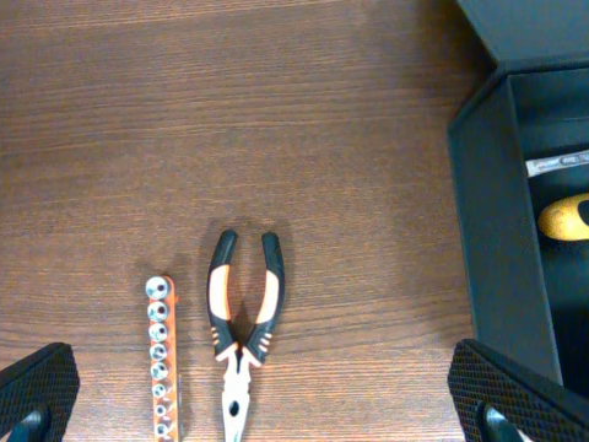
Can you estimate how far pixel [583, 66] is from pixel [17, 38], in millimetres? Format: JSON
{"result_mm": 419}

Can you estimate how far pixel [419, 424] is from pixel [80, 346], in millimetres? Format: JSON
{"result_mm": 248}

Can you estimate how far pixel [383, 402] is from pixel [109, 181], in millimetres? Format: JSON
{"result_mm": 261}

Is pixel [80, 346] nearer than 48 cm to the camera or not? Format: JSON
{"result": true}

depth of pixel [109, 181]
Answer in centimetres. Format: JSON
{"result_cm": 30.6}

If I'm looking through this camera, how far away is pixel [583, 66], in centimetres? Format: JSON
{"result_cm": 23.0}

